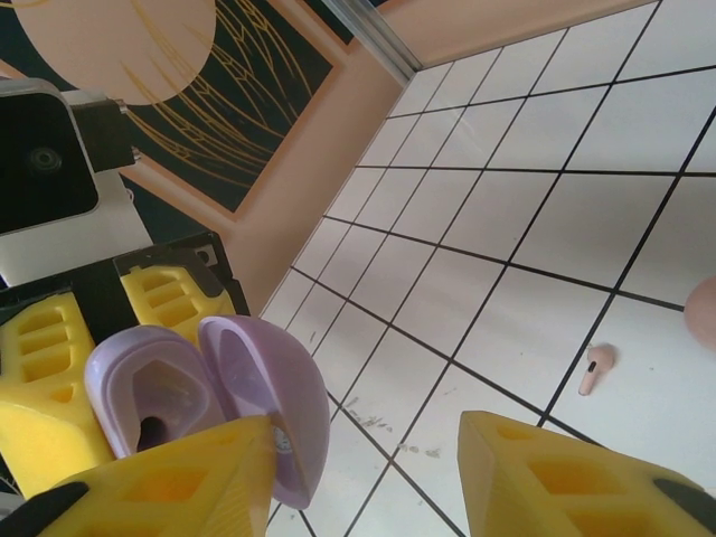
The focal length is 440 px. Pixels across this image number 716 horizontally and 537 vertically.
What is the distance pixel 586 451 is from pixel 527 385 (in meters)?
0.272

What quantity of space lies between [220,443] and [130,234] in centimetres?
12.7

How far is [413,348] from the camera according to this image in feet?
1.403

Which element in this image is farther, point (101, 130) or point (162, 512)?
point (101, 130)

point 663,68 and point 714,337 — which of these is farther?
point 663,68

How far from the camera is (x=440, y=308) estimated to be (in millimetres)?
430

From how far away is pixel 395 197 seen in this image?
59.9 cm

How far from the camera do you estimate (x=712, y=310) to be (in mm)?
245

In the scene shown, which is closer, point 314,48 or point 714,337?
point 714,337

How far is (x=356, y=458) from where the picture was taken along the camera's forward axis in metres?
0.410

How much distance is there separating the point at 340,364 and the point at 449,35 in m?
0.538

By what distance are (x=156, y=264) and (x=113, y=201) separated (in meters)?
0.038

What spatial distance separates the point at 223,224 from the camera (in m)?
0.733

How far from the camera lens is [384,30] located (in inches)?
30.03

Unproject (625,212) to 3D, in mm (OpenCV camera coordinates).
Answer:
(205, -47, 334)

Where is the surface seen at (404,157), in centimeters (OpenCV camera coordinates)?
(6.7, -16.7, 63.8)

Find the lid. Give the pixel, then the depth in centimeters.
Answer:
[264, 386], 9.2 centimeters

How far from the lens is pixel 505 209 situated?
1.419 ft
